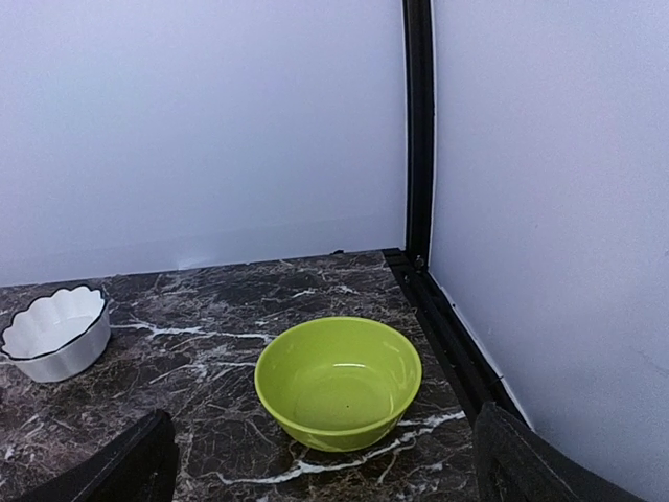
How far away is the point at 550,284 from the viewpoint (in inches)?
9.58

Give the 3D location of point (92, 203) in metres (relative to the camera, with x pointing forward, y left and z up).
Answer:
(0.468, 0.357, 0.074)

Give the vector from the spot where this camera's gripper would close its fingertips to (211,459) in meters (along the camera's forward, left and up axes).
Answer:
(0.126, 0.082, -0.097)

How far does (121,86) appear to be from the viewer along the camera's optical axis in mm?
406

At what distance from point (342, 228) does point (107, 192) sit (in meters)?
0.362

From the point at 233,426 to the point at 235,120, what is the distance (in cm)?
37.2

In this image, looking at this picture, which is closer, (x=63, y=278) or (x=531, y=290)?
(x=531, y=290)

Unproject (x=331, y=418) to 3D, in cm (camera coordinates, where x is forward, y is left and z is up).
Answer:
(24.3, -0.5, -12.2)

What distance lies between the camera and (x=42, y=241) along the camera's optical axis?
0.479 meters

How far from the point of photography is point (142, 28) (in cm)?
37.7

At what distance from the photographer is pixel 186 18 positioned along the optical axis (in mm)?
381

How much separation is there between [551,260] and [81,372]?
44.5cm

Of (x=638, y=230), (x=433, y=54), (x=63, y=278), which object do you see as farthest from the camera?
(x=63, y=278)

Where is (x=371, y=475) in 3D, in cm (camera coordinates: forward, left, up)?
(20.5, -3.1, -14.8)

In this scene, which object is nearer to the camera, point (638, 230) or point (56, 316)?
point (638, 230)

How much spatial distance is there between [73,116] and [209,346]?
0.394 metres

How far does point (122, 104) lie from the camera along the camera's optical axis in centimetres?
41.7

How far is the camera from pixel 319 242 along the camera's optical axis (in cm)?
53.4

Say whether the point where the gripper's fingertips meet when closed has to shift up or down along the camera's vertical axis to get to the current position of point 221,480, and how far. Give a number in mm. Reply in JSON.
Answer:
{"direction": "down", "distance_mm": 104}

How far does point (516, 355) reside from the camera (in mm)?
295

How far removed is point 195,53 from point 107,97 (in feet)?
0.472

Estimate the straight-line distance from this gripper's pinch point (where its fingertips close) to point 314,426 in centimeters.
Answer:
16.2

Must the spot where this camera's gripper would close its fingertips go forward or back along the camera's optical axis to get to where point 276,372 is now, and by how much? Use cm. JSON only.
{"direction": "forward", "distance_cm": 16.0}

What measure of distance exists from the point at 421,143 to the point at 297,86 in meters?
0.185

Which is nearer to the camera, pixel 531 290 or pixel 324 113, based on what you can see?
pixel 531 290

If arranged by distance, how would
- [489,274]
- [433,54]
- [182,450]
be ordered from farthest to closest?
[433,54], [489,274], [182,450]

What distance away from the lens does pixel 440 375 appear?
0.282m
